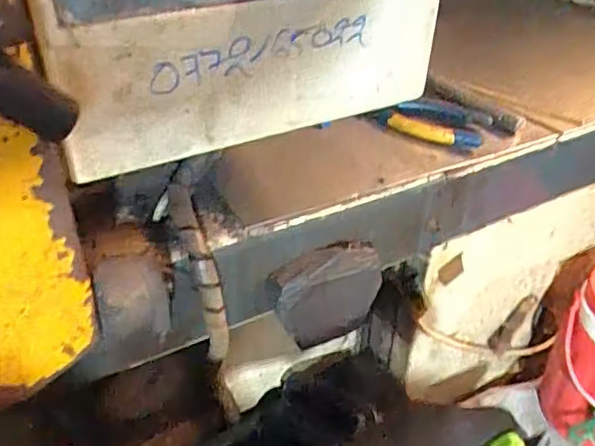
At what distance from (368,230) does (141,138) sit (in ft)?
0.722

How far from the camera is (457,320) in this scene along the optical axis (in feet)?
2.064

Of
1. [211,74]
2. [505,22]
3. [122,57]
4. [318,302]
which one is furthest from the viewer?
[505,22]

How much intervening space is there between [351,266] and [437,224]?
10.8cm

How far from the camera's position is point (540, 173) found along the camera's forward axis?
0.556 m

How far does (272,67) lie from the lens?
1.083 ft

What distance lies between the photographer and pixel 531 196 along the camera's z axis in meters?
0.570

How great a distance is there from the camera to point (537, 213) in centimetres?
59.2

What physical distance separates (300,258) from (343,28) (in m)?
0.180

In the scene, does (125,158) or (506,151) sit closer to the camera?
(125,158)

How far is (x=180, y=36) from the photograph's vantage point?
0.954 ft

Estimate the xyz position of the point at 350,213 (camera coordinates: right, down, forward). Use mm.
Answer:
(40, -7, 457)

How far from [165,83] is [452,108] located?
12.02 inches

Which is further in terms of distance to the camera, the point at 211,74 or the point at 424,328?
the point at 424,328

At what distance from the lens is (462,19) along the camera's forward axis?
3.055 feet

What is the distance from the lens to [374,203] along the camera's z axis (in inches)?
18.31

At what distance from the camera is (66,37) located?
0.872 feet

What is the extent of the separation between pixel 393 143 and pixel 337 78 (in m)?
0.166

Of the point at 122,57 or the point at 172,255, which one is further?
the point at 172,255

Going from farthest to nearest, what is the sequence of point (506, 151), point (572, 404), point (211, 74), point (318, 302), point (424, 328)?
point (572, 404) → point (424, 328) → point (506, 151) → point (318, 302) → point (211, 74)

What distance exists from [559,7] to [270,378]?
621 mm

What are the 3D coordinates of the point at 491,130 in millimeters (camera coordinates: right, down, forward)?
(167, -79, 521)

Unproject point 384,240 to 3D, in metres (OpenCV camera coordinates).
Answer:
(0.071, 0.014, 0.495)
